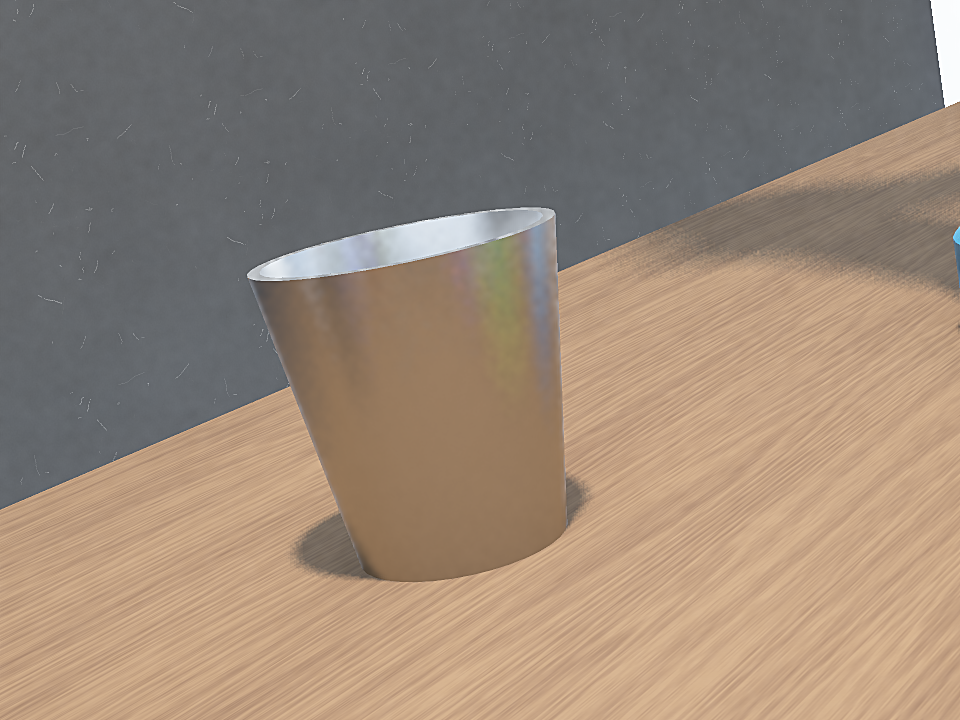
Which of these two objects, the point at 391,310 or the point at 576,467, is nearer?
the point at 391,310

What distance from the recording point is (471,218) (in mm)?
401

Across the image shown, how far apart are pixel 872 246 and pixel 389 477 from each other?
370 mm

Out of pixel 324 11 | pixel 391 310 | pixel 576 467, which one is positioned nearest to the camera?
pixel 391 310

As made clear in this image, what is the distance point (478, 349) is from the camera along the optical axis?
1.136 feet

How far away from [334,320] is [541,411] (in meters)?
0.054

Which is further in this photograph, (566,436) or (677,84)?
(677,84)

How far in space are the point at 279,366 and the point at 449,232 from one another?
1.164 ft

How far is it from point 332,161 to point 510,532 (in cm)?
44.5

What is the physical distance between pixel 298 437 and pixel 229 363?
0.199 meters

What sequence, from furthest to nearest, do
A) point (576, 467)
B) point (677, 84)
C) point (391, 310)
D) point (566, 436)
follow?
point (677, 84)
point (566, 436)
point (576, 467)
point (391, 310)

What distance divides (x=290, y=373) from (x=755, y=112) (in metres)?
0.813

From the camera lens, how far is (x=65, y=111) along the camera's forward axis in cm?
65.3

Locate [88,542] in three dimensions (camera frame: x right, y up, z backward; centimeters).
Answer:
(-11.4, -5.3, -45.4)

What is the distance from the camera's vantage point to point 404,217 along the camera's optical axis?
81.9cm

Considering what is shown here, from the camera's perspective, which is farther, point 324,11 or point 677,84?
point 677,84

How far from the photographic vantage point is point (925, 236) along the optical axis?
66.4cm

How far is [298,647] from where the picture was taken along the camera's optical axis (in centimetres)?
33.9

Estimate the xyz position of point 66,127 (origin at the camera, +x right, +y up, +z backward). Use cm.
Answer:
(-17.2, 9.7, -65.4)

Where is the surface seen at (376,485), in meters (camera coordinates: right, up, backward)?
(-0.024, -0.029, -0.358)

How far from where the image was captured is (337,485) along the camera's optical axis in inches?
14.53

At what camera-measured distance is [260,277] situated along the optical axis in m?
0.360

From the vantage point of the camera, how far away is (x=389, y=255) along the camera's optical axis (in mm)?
406
